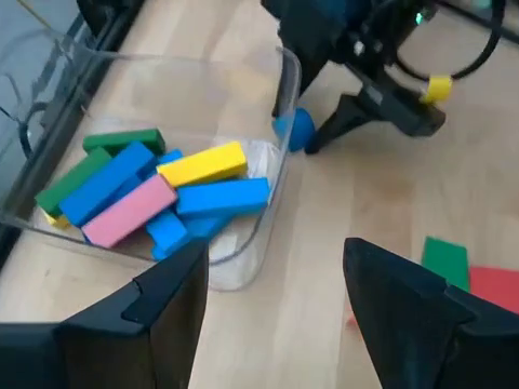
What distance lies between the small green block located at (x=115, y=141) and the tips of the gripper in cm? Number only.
26.5
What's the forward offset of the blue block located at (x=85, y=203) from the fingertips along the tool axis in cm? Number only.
17.8
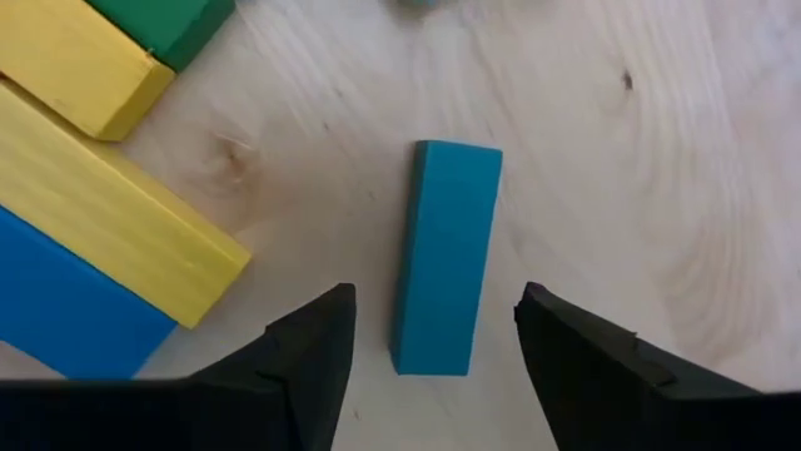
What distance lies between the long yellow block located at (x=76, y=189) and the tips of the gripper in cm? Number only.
9.7
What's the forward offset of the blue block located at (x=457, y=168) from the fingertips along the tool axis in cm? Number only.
2.0
